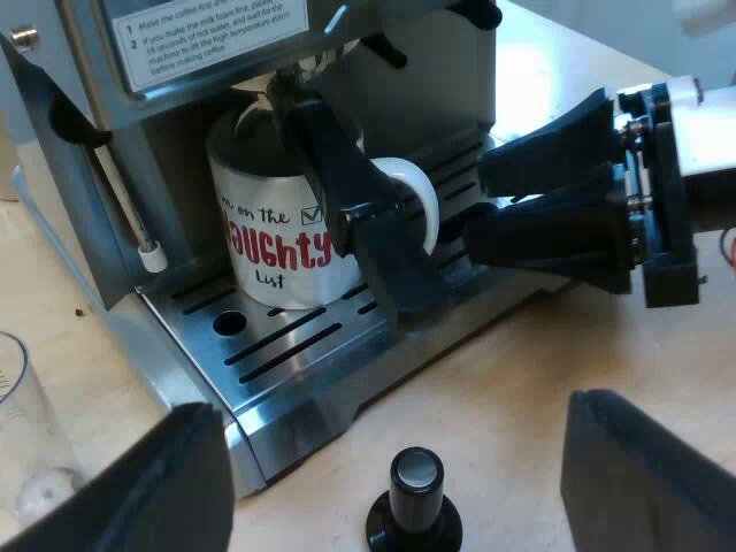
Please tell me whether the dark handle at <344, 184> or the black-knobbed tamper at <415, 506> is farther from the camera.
the black-knobbed tamper

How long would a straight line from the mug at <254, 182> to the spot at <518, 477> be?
213 mm

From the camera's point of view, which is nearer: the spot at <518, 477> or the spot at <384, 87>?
the spot at <518, 477>

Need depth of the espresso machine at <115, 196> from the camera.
I'd estimate 360 mm.

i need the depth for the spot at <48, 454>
The depth is 334 mm.

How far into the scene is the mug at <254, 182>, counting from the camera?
Close to 334 mm.

